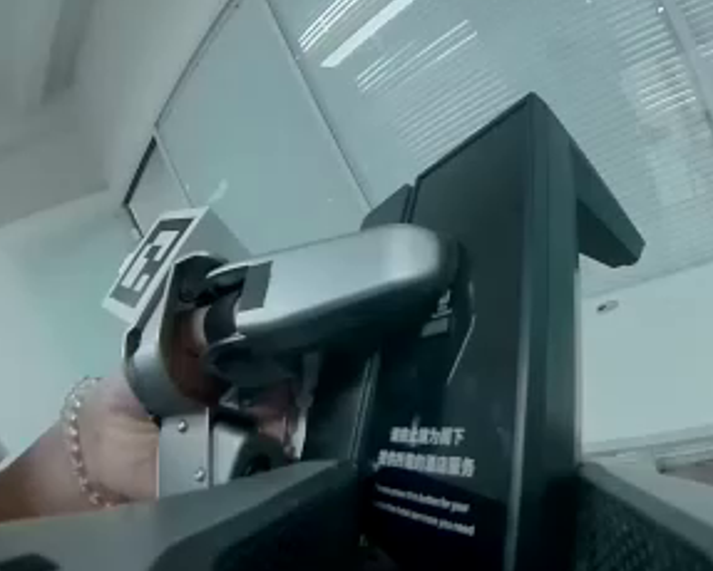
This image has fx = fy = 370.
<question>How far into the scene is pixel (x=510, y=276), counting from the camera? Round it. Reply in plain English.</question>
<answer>Somewhere near 0.10 m.</answer>
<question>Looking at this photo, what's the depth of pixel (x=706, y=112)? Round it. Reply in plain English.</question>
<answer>The camera is 0.62 m from pixel (x=706, y=112).</answer>
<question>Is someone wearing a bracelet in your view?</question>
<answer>Yes, there is a beaded bracelet on the wrist at the left.</answer>
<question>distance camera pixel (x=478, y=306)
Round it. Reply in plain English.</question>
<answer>I'd say 0.11 m.</answer>
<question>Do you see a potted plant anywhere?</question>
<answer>No, there is no potted plant in view.</answer>
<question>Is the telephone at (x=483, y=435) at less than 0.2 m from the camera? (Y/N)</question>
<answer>Y</answer>
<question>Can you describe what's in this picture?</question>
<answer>A dark upright device with white printed text stands in front of glass panels and window blinds, with a silver rounded part beside it and a person's hand and wrist at the left.</answer>
